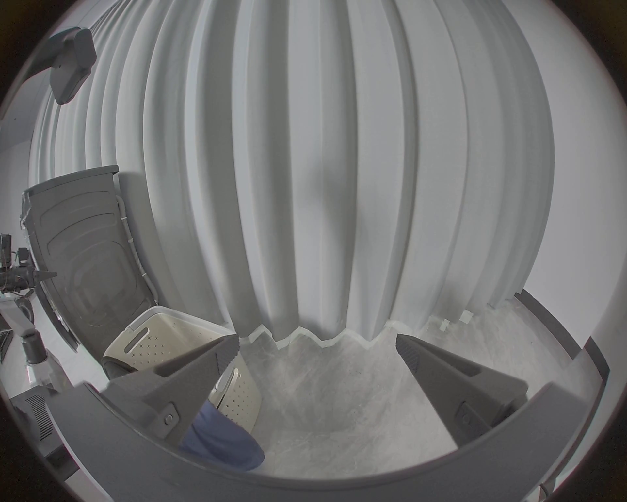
Identify whichever of point <440, 278> and point <258, 125> lies farther from the camera. Reply in plain English.
Answer:
Comparing how far point <440, 278> and point <258, 125> are from the camera, the farther is point <440, 278>.
Straight-line distance, point <440, 278> to point <172, 192>? Reply in plain English.
Answer:
The direct distance between point <440, 278> and point <172, 192> works out to 106.3 cm.
Which one is deeper in the image, point <332, 100> or point <346, 385>? Reply in plain English.
Answer:
Out of point <346, 385> and point <332, 100>, the one further from the camera is point <346, 385>.
